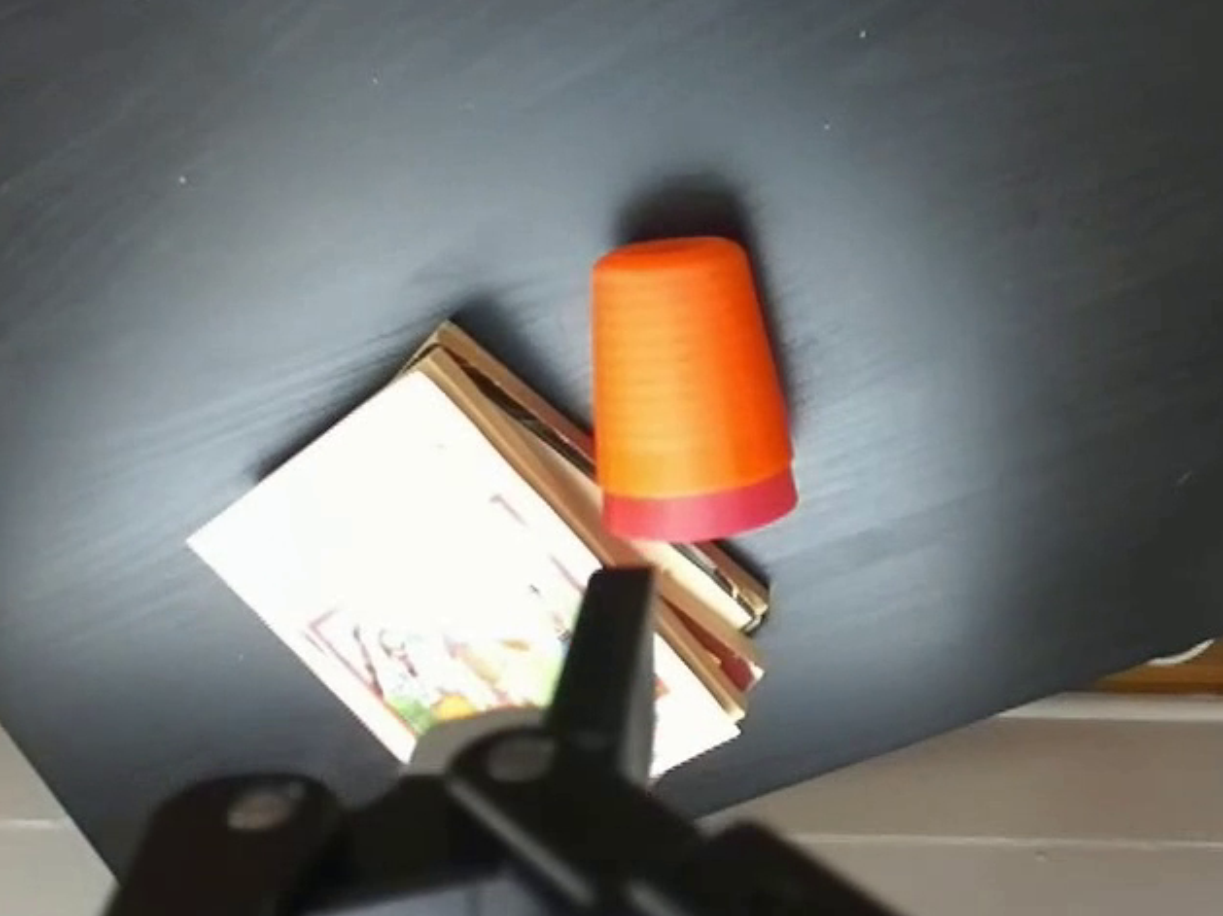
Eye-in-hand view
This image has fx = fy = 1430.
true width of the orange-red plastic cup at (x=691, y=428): 6.7 cm
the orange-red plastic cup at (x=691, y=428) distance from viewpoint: 50.8 cm
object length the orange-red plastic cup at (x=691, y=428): 10.9 cm
